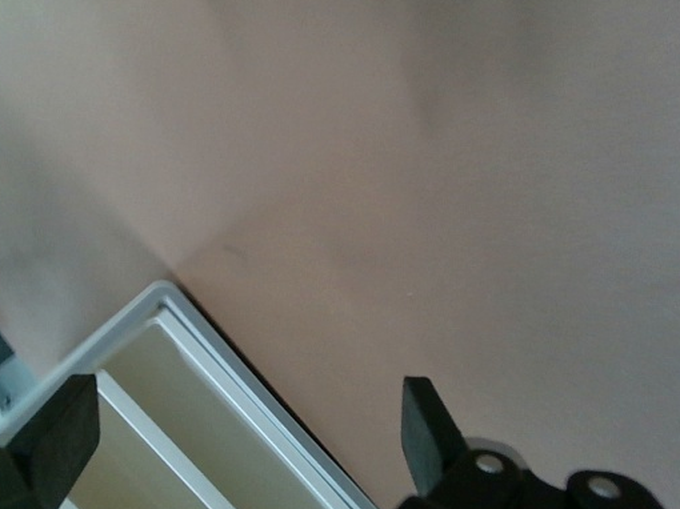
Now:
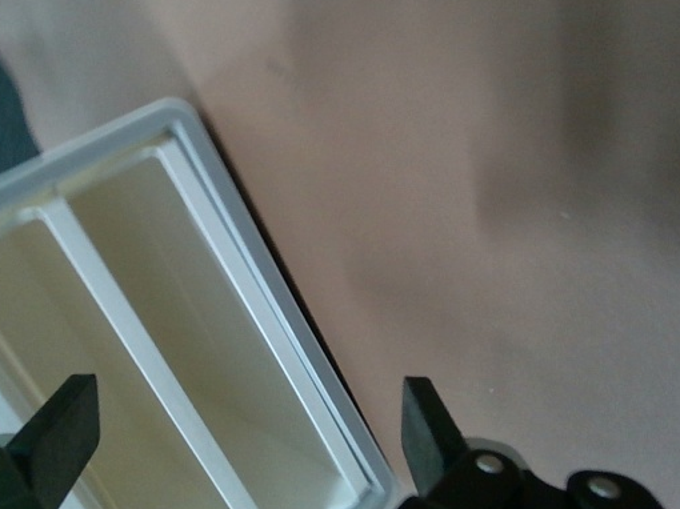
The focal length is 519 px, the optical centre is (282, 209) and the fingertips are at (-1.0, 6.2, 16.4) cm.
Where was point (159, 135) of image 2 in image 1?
[155, 308]
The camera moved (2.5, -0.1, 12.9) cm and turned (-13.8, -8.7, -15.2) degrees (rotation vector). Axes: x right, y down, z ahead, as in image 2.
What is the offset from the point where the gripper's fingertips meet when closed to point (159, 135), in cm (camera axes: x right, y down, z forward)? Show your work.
Same point in image 1: (155, 308)
Lens distortion: small
With the camera's turn undone = (155, 308) rotated by (13.8, 8.7, 15.2) degrees = (232, 157)
Disparity in x = 232 - 159 = 73 px
Pixels from centre = 232 - 282 = -50 px
Depth = (focal length * move right - pixels from centre * move ahead) / disparity = (519 * 2.5 - (-50) * 12.9) / 73 = (1297.5 - (-645)) / 73 = 1942.5 / 73 = 26.6 cm
Right of the camera = (x - centre x) * depth / focal length = (159 - 282) * 26.6 / 519 = -6.3 cm
Down from the camera = (y - centre y) * depth / focal length = (135 - 209) * 26.6 / 519 = -3.8 cm
From the fingertips = (right, down, depth) - fingertips = (-6.3, -3.8, 26.6) - (-1.0, 6.2, 16.4) = (-5.3, -10.0, 10.2) cm
Would closing now pinch that exact spot? no
